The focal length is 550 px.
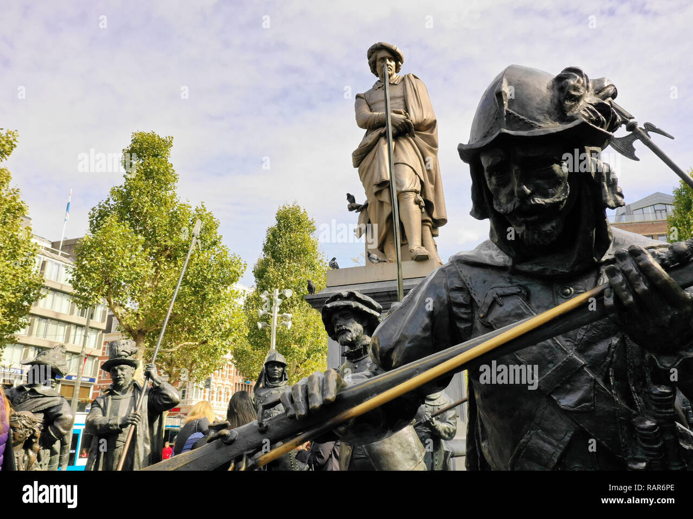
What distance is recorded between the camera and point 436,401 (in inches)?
202

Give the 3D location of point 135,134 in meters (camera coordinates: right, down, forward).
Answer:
(-9.43, -5.56, 24.58)

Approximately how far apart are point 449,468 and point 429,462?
782 mm

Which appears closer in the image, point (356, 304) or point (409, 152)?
point (356, 304)

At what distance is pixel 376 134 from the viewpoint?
28.7 feet

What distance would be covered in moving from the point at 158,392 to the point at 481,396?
650cm

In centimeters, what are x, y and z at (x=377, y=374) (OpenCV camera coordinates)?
(12, 44, 210)

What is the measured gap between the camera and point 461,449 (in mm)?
6367

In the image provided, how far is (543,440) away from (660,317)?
1.99ft

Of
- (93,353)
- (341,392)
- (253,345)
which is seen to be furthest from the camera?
(93,353)

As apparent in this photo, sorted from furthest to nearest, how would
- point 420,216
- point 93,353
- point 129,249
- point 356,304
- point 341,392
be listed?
point 93,353
point 129,249
point 420,216
point 356,304
point 341,392

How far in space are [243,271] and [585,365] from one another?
889 inches

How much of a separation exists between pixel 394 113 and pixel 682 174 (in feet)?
19.5

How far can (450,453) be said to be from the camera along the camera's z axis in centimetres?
572

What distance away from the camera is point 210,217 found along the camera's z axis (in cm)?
2418

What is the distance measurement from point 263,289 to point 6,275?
14.5 m

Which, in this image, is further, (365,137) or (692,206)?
(692,206)

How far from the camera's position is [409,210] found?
27.4 ft

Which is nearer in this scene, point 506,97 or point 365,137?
point 506,97

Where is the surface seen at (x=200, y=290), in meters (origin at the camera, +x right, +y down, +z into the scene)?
(-6.00, 1.29, 22.69)

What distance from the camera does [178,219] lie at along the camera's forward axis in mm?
23321

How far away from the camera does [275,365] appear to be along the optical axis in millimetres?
7984

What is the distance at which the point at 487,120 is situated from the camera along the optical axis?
6.33ft
